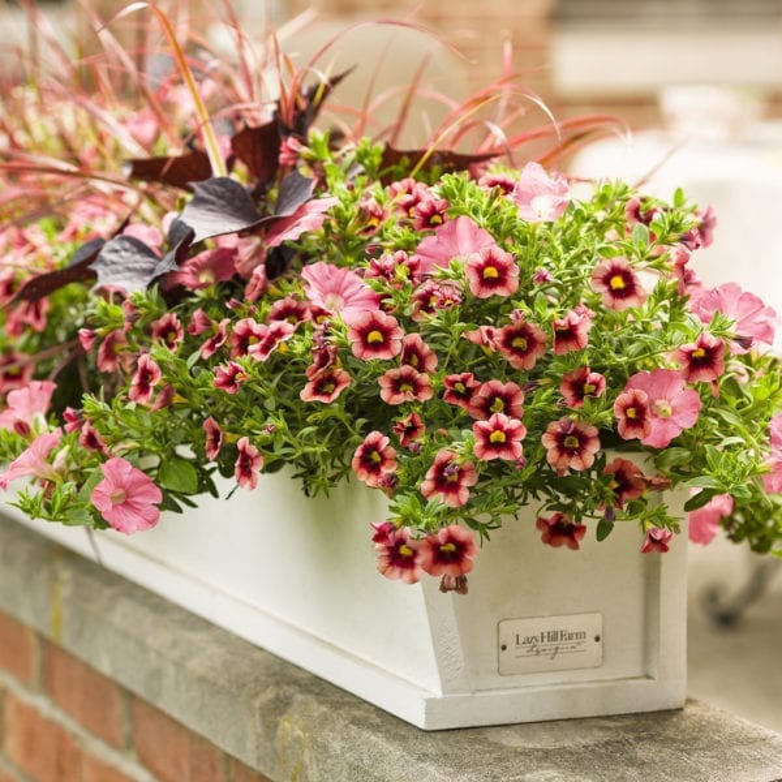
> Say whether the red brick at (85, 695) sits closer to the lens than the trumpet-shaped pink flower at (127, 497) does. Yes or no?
no
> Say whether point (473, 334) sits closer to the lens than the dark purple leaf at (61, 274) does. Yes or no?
yes
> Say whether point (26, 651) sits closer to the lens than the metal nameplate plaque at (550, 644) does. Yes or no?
no
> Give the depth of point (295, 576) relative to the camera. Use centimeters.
152.4 cm
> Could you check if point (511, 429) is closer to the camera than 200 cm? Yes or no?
yes
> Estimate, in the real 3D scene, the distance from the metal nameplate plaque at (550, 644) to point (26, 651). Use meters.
0.624 m
